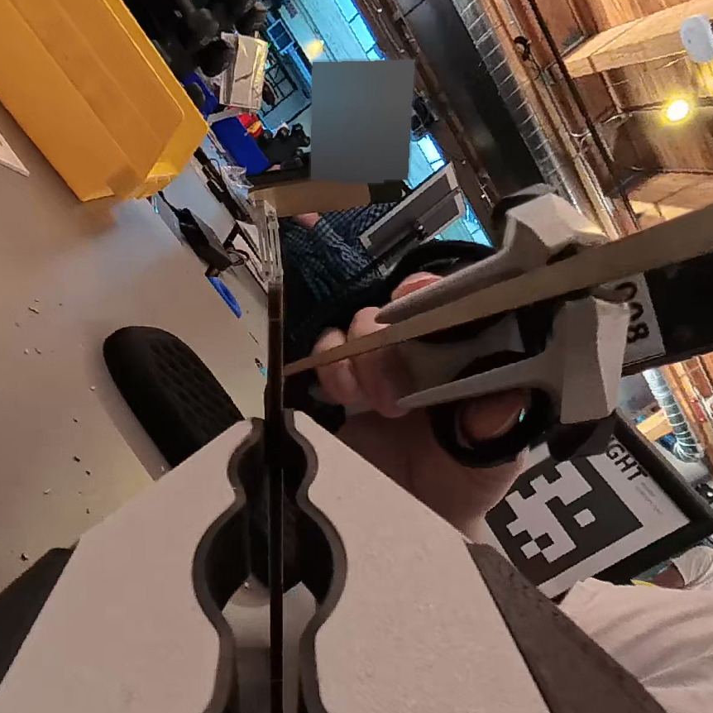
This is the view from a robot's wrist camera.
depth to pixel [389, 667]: 0.072 metres
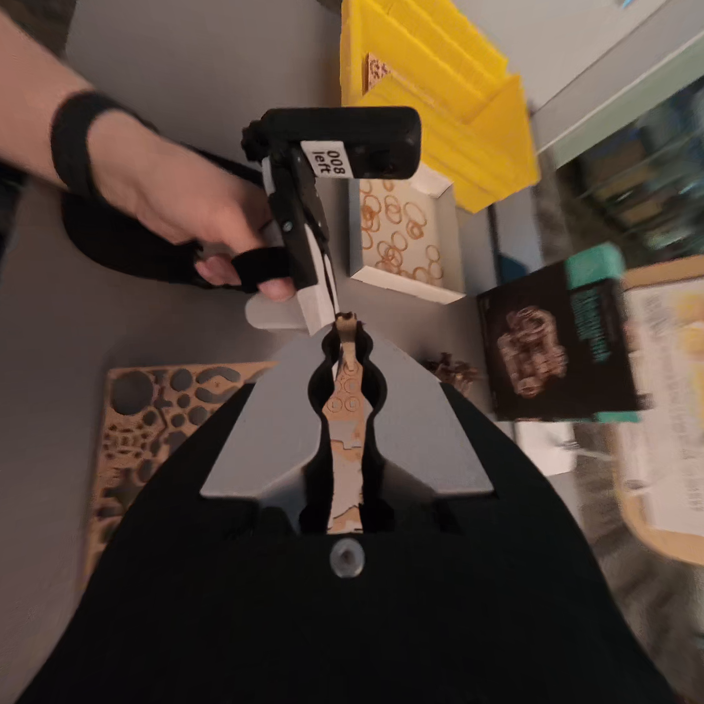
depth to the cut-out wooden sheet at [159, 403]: 0.223 metres
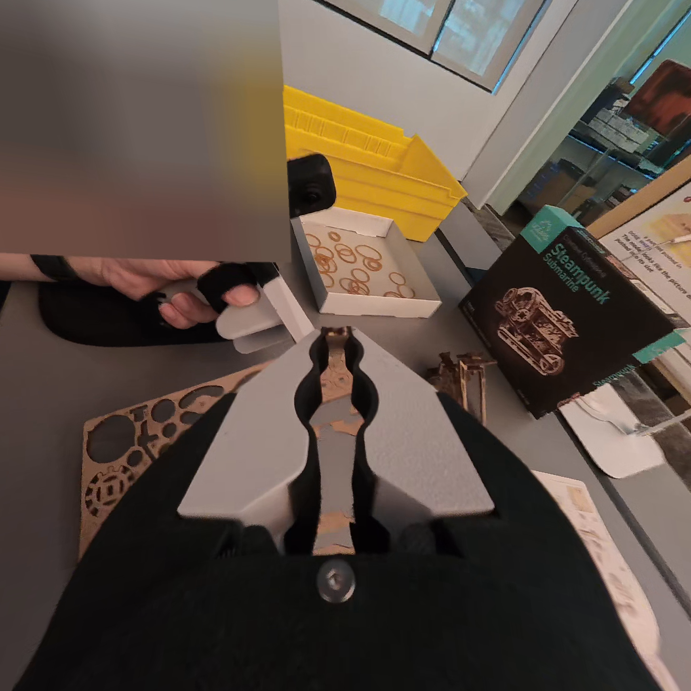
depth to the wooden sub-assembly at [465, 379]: 0.324 metres
